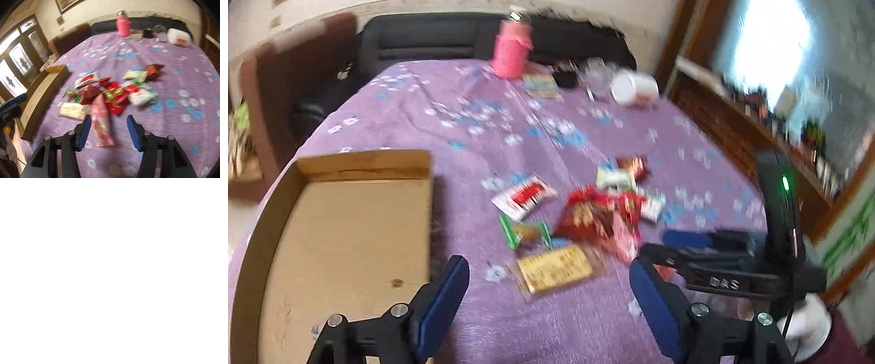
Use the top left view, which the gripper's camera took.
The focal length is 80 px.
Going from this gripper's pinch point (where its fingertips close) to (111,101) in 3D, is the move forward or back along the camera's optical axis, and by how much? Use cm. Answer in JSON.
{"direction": "forward", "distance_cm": 2.8}

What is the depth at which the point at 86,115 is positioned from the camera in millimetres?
109

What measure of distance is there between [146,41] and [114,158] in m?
0.47

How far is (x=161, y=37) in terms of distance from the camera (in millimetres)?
318

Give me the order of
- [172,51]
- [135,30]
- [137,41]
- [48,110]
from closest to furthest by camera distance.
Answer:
[48,110]
[172,51]
[137,41]
[135,30]

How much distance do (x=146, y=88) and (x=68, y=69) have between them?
30.4cm

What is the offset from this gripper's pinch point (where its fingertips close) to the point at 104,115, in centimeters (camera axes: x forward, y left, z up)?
(0.6, 0.9, 0.3)

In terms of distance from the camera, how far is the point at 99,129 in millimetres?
123

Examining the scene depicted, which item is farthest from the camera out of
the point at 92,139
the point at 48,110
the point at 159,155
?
the point at 48,110

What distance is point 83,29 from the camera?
128.0 centimetres

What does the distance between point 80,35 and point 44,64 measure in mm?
1552

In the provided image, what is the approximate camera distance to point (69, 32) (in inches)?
42.39

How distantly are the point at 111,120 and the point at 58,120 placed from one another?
5.22 inches

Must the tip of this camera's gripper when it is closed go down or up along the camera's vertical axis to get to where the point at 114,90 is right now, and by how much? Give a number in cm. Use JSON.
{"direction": "up", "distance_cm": 4.5}

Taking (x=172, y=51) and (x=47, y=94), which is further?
(x=172, y=51)

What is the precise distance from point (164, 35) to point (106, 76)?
430 millimetres

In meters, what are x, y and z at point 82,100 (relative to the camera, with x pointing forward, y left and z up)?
(0.151, 0.049, -0.011)

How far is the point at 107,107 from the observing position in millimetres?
161

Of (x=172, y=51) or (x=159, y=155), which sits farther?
(x=172, y=51)

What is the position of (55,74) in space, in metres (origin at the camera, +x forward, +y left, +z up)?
(0.331, 0.251, 0.097)

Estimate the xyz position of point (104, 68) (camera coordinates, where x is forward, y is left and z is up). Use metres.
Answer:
(0.248, 0.013, 0.079)

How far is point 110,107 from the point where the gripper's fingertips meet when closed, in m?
0.03

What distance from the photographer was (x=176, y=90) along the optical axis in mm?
147

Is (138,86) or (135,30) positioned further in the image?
(135,30)

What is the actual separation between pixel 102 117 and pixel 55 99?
0.18 metres

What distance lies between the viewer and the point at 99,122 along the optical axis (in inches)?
5.03

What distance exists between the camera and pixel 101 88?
0.20m
